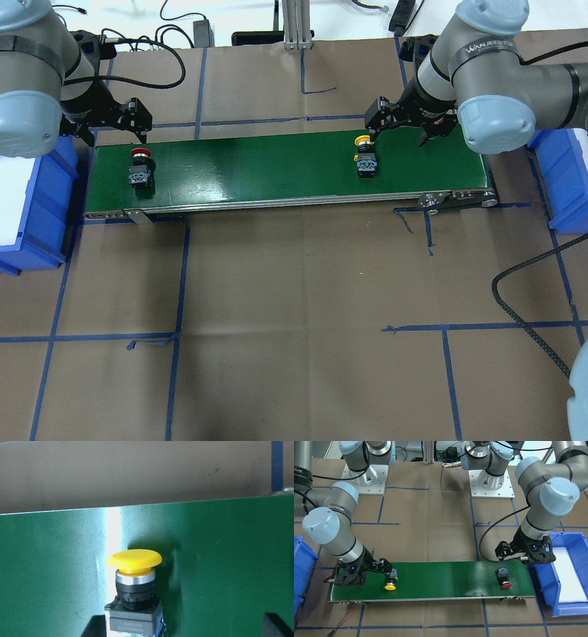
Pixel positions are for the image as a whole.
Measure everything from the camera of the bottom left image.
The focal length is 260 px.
### Could you work out how far sideways the hand has to go to line up with the yellow button near (133, 596) (millimetres)?
Left by 33mm

### Robot self-check: advance 50mm in gripper direction; still short of the yellow button near (133, 596)?
No

### What vertical jog, in the end effector's frame, puts the fingertips in line with the yellow button near (133, 596) (millimetres)?
Up by 6mm

